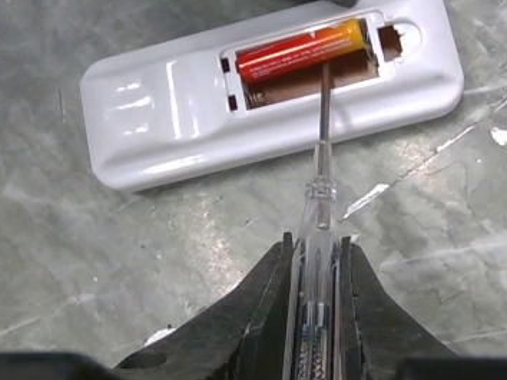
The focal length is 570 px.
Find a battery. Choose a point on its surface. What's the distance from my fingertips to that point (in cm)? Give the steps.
Where the fingertips would meet: pixel (316, 257), depth ≈ 14.9 cm
Battery: pixel (271, 60), depth ≈ 19.0 cm
Ahead = object depth - fingertip depth = 19.0 - 14.9 = 4.1 cm
Right of the fingertips ≈ -1.7 cm
Down from the fingertips ≈ -6.1 cm
Total distance = √(ahead² + right² + down²) = √(4.1² + (-1.7)² + (-6.1)²) = 7.5 cm
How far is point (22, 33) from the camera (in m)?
0.231
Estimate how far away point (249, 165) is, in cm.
20.6
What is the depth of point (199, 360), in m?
0.074
